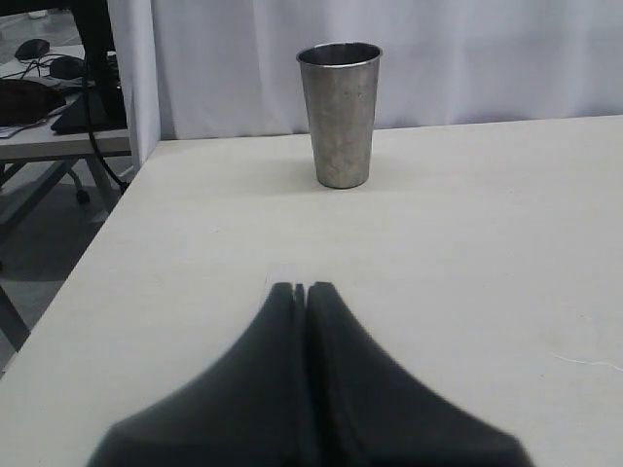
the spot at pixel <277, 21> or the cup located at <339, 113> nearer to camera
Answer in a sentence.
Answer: It's the cup located at <339, 113>.
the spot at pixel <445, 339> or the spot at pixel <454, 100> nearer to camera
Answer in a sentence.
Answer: It's the spot at pixel <445, 339>.
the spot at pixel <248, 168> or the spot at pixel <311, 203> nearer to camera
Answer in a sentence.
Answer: It's the spot at pixel <311, 203>.
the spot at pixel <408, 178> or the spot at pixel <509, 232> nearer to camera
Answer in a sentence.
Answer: It's the spot at pixel <509, 232>.
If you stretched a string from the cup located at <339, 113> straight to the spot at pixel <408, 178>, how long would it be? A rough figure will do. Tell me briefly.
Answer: Roughly 127mm in a straight line.
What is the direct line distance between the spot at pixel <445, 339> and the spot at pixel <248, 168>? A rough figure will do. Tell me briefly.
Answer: 352mm or so.
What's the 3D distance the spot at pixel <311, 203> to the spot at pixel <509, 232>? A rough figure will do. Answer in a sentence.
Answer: It comes to 204mm.
